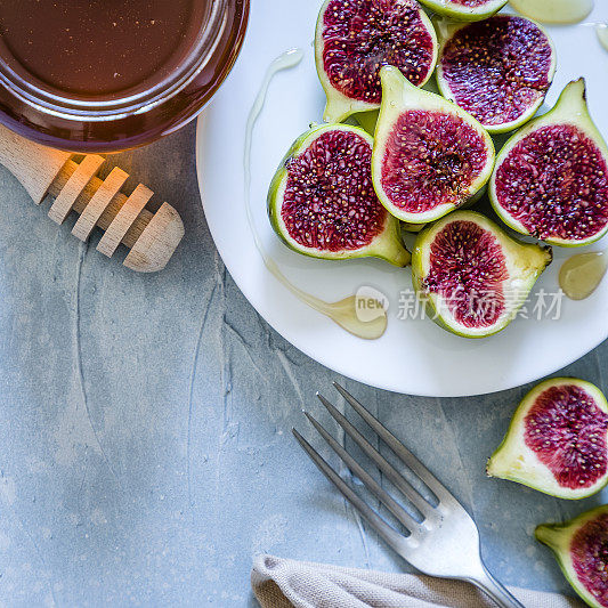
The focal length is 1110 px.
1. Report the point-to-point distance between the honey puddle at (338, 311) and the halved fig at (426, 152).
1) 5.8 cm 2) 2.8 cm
1
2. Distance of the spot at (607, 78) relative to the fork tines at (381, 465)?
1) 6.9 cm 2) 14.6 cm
2
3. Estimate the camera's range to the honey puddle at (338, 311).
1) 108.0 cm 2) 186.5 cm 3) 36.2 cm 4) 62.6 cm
3
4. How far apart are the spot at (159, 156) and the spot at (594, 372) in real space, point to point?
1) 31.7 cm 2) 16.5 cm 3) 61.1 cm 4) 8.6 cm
2
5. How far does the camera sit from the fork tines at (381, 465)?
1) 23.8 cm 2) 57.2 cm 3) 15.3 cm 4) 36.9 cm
4
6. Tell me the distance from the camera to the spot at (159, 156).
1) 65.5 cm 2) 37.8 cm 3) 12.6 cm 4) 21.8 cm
2
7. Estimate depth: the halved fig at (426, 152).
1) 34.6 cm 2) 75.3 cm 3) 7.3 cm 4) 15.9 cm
1
